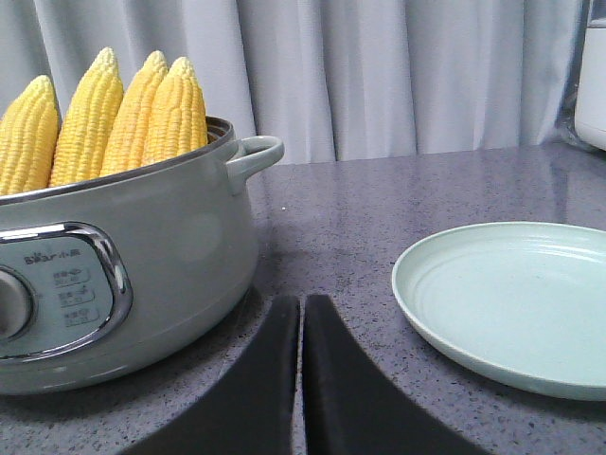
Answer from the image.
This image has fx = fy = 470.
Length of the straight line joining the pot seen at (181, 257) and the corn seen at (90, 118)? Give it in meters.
About 0.190 metres, straight-line.

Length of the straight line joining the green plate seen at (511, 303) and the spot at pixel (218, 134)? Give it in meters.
About 0.257 metres, straight-line.

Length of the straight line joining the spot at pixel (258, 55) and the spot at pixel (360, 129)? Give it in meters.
About 0.195 metres, straight-line.

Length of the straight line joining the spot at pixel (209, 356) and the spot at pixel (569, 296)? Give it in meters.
About 0.250 metres, straight-line.

